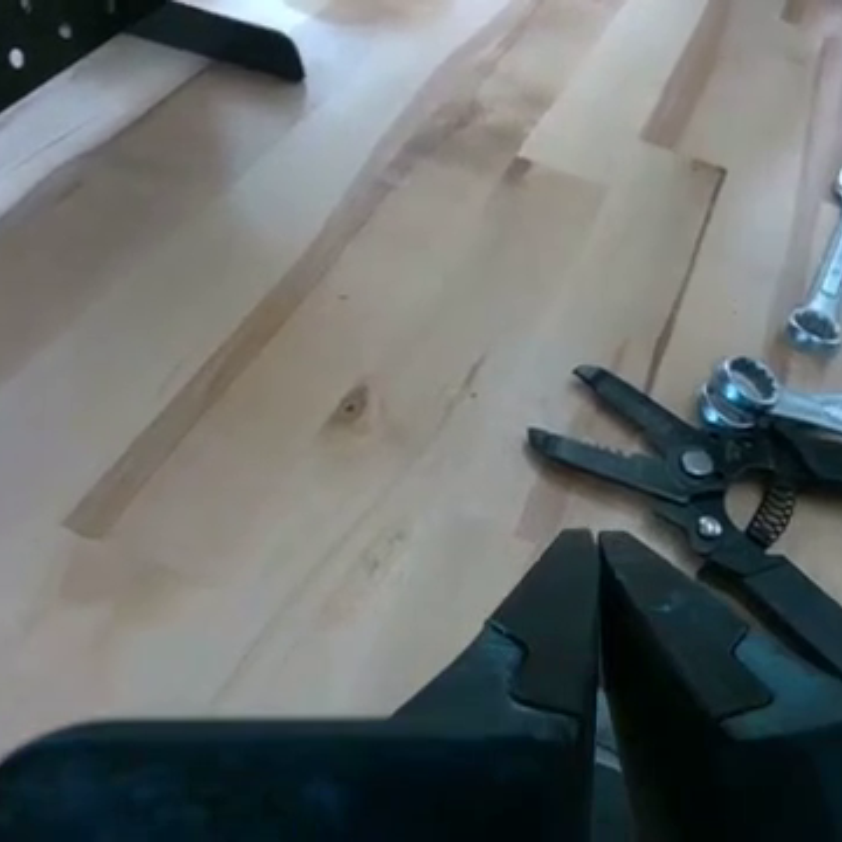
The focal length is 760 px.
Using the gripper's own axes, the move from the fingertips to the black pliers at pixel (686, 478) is 3.6 centimetres to the right, 3.5 centimetres down and 10.9 centimetres forward.
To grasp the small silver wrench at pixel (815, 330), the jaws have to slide right.
